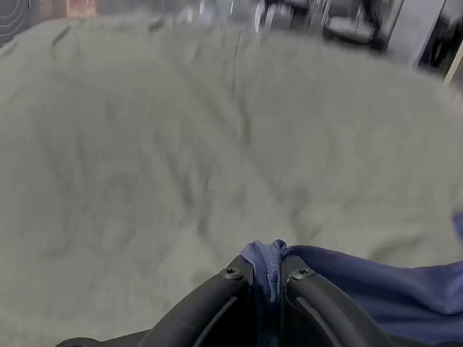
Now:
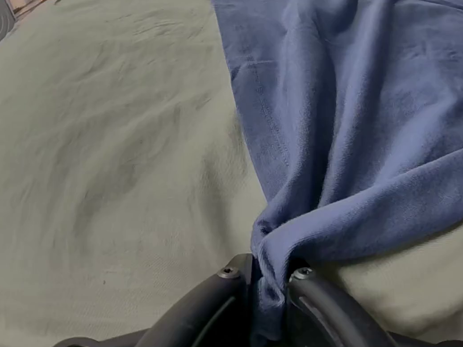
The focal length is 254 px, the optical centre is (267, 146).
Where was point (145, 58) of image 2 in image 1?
[110, 266]
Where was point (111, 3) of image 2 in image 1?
[96, 103]
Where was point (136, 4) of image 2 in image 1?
[118, 130]
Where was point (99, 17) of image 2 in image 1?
[79, 126]
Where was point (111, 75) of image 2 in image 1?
[76, 272]
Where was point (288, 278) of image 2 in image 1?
on the gripper
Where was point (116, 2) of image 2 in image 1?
[102, 105]
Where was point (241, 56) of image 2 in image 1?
hidden
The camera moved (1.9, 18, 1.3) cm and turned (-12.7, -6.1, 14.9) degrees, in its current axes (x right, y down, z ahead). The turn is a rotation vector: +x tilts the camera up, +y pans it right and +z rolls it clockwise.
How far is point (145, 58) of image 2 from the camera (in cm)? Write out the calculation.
Match in image 1: (110, 266)
Lens distortion: too large to triangulate
Depth by eye ≈ 21.4 cm
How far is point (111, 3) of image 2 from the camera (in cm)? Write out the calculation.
Match in image 1: (96, 103)
Lens distortion: too large to triangulate
Depth by eye ≈ 36.2 cm
